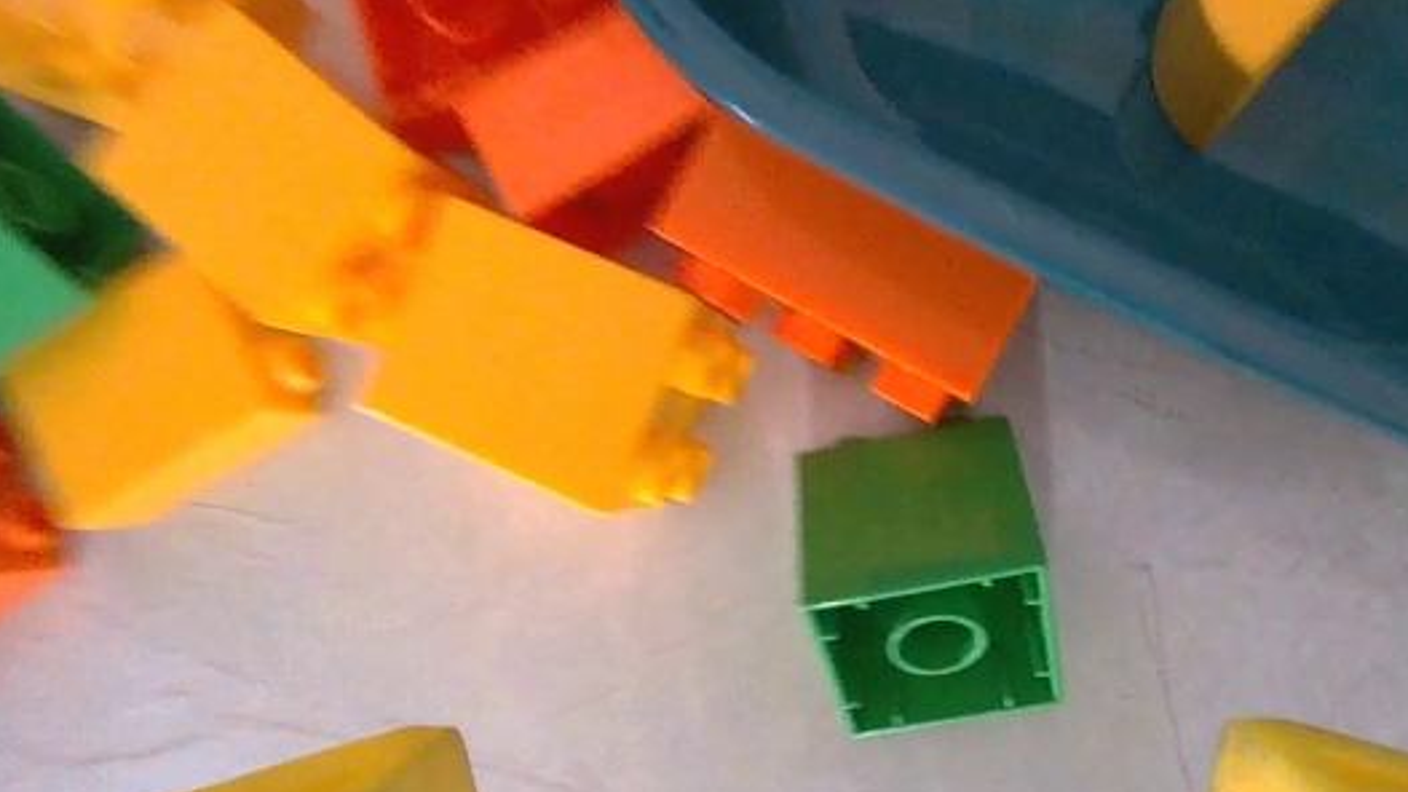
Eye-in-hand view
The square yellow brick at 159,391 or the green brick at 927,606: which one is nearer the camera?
The green brick
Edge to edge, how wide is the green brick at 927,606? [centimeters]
3.1cm
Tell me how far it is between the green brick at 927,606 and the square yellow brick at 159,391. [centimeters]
12.3cm
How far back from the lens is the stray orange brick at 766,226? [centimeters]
13.7cm
